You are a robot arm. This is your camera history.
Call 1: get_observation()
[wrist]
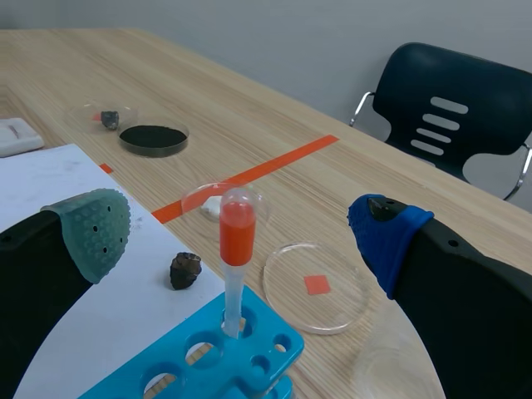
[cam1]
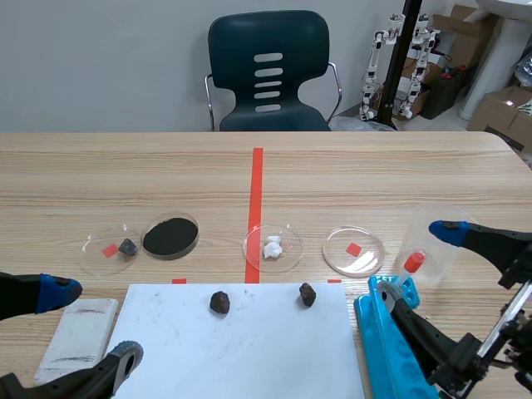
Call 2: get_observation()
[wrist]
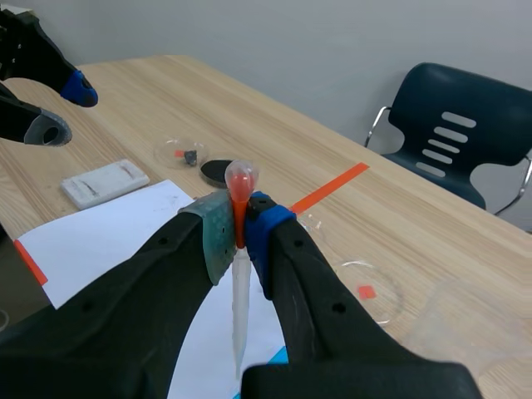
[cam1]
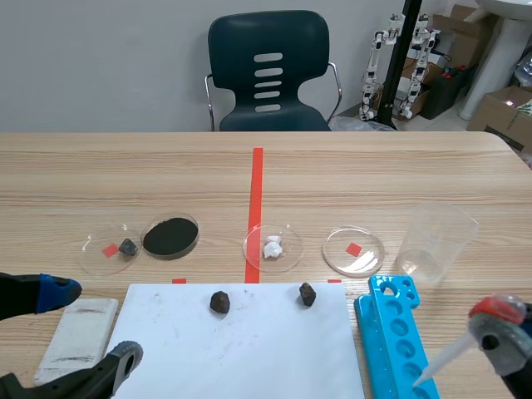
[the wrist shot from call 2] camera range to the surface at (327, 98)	1260 mm.
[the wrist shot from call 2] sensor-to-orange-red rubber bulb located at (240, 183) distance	115 mm.
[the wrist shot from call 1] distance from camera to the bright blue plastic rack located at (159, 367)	143 mm.
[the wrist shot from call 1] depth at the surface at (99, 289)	245 mm.
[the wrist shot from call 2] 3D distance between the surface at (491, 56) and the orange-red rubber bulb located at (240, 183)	1229 mm.
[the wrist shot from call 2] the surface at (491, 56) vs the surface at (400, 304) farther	The surface at (491, 56).
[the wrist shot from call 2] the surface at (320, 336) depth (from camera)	60 mm.
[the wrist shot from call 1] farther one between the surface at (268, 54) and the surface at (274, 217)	The surface at (268, 54).
